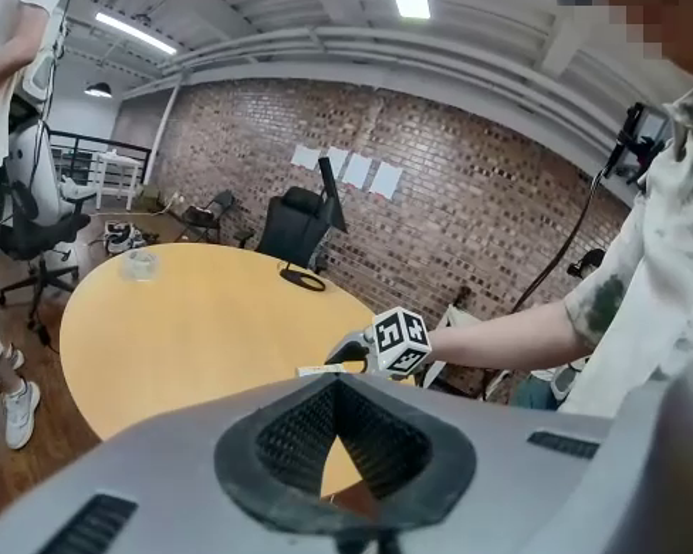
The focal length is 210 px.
(1) What's the camera depth reading for pixel [459, 164]? No need to be exact.
Solution: 5 ft.
(2) Pixel [483, 247] vs pixel [222, 206]: is the first one farther from the camera? Return a boolean.
Solution: False
(3) Guess how far pixel [209, 364] is from the lens. No need to be exact.
Solution: 1 ft.
(4) Who's closer to the camera, pixel [191, 364] or pixel [154, 144]?
Solution: Pixel [191, 364].
(5) How far are pixel [459, 164] and pixel [222, 206] from each other? No need to be exact.
Solution: 8 ft.
(6) Give an estimate of the distance between pixel [483, 247] and pixel [209, 364]. No need to be exact.
Solution: 6 ft.
